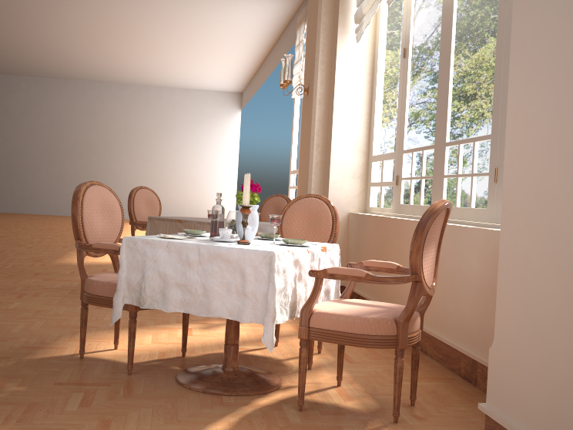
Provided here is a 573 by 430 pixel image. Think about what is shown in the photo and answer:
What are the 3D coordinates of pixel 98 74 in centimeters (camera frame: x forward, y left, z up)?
(1855, 517, 387)

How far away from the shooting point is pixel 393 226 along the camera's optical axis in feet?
16.2

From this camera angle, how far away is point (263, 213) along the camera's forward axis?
21.6 ft

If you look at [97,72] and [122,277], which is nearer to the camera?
[122,277]

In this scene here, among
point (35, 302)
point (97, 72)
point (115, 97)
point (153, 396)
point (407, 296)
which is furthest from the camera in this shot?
point (115, 97)

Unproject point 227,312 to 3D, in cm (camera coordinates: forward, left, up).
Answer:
(288, 25, -41)

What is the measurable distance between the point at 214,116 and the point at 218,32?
7.48 metres

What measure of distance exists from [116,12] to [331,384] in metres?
10.1

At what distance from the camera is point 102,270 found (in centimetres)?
738

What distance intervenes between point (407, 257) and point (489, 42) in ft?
4.90

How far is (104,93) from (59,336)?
16.9 m

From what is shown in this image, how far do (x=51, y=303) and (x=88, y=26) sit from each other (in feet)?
30.3

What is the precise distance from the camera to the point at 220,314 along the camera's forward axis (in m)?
2.89

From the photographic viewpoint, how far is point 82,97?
19.8 m

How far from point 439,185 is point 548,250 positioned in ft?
7.51

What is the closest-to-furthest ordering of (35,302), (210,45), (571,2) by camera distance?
(571,2) → (35,302) → (210,45)

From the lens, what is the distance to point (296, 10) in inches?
441

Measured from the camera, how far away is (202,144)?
20406 mm

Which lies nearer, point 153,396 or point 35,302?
point 153,396

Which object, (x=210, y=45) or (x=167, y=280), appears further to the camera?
(x=210, y=45)

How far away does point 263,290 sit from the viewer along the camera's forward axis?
281 cm

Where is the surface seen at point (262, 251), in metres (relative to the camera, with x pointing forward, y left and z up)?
(2.82, 0.10, -0.15)

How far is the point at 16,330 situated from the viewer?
411 centimetres
